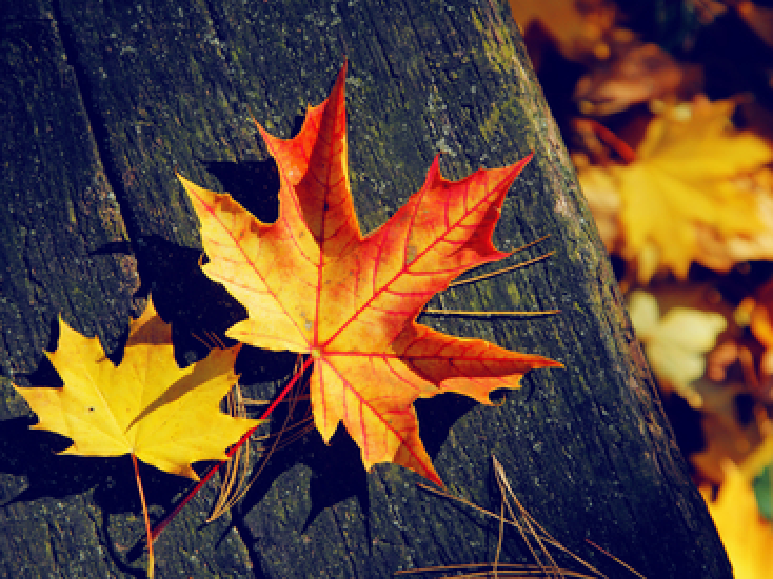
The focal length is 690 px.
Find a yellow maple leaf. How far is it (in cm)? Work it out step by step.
Position in the image: (140, 403)
Endpoints: (15, 386), (255, 426)
Apparent span = √((255 − 15)² + (426 − 386)²) = 243 px
Physical span ≈ 6.6 cm
Distance from the camera = focal length × physical span / apparent span = 690 × 6.6 / 243 = 18.7 cm
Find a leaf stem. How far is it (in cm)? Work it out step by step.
Position in the image: (230, 453)
Endpoints: (148, 546), (310, 356)
Apparent span = √((310 − 148)² + (546 − 356)²) = 250 px
Physical span ≈ 7.0 cm
Distance from the camera = focal length × physical span / apparent span = 690 × 7.0 / 250 = 19.3 cm
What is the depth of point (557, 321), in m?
0.205
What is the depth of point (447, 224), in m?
0.181
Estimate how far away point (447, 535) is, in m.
0.198
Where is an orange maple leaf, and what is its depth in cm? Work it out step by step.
Position in the image: (361, 287)
Endpoints: (260, 131), (437, 481)
Apparent span = √((437 − 260)² + (481 − 131)²) = 392 px
Physical span ≈ 10.4 cm
Distance from the camera = focal length × physical span / apparent span = 690 × 10.4 / 392 = 18.3 cm
